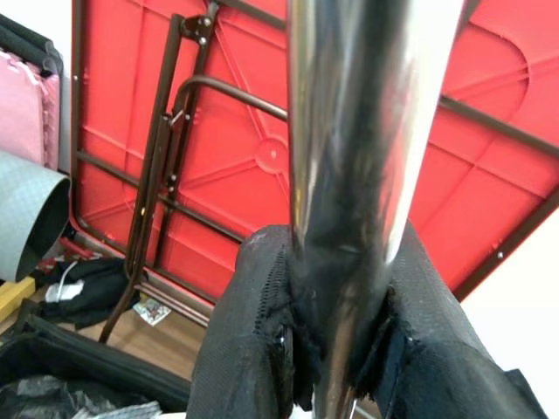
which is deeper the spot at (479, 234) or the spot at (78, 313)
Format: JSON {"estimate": "spot at (78, 313)"}
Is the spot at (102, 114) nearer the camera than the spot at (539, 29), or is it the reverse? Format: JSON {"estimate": "spot at (539, 29)"}
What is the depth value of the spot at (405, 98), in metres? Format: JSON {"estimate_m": 0.062}
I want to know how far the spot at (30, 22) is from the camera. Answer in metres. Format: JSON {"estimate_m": 0.786}
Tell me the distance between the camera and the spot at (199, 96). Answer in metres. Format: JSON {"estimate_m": 0.649}
